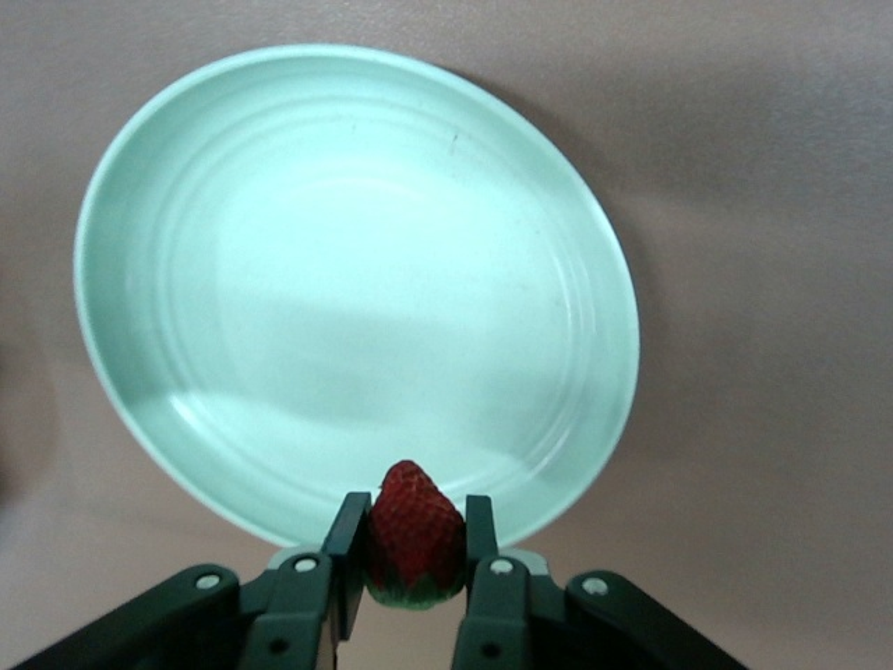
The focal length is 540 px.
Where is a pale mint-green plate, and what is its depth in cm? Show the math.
Pixel: (279, 278)
Edge pixels: (76, 295), (634, 295)
Size in pixels = 634 - 76 = 558 px
Physical size ≈ 19.1 cm
Depth = focal length * physical size / size in pixels = 540 * 19.1 / 558 = 18.5 cm
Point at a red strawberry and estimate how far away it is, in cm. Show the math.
Pixel: (416, 533)
Edge pixels: (413, 462), (413, 609)
Size in pixels = 609 - 462 = 147 px
Physical size ≈ 3.8 cm
Depth = focal length * physical size / size in pixels = 540 * 3.8 / 147 = 14.0 cm
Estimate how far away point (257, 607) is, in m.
0.11
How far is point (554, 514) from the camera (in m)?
0.20
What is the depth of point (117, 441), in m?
0.26
